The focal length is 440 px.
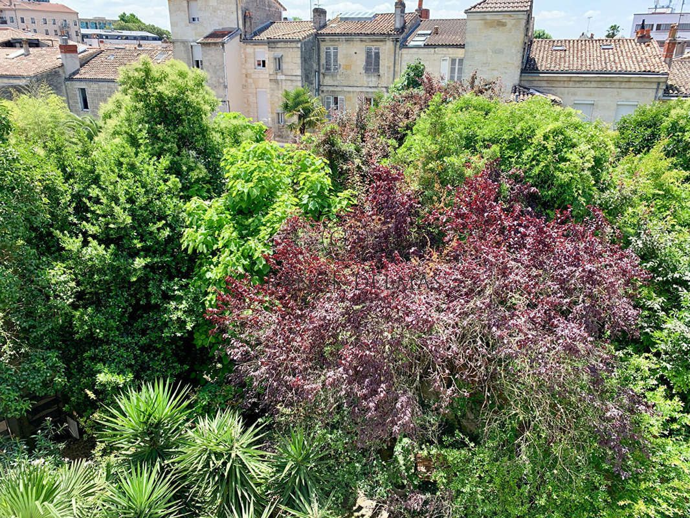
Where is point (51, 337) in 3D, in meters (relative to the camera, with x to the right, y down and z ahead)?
(-5.57, 1.48, 8.27)

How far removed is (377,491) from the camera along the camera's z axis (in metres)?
6.77

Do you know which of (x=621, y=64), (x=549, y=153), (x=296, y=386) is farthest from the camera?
(x=621, y=64)

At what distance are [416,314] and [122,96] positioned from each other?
1182cm

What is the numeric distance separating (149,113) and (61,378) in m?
6.91

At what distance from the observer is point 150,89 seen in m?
11.3

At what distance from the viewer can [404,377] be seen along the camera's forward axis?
643cm

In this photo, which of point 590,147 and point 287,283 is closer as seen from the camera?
point 287,283

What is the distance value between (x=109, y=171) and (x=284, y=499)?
730 cm

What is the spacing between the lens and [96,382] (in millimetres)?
8305

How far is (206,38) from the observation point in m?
28.2

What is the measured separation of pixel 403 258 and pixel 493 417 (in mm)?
3241

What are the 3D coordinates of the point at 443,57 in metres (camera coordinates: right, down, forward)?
(5.90, -12.12, 26.22)

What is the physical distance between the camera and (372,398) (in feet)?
19.7

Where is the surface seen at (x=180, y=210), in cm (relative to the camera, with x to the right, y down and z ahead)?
(-366, -109, 972)

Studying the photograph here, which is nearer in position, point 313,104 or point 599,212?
point 599,212

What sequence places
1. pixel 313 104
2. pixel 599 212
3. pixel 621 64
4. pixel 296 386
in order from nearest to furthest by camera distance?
1. pixel 296 386
2. pixel 599 212
3. pixel 621 64
4. pixel 313 104

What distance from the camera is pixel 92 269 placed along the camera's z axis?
8.45 m

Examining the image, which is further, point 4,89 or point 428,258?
point 4,89

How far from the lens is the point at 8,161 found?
7.89m

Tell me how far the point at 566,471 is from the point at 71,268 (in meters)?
9.15

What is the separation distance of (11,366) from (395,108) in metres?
12.4

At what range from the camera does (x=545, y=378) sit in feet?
18.8
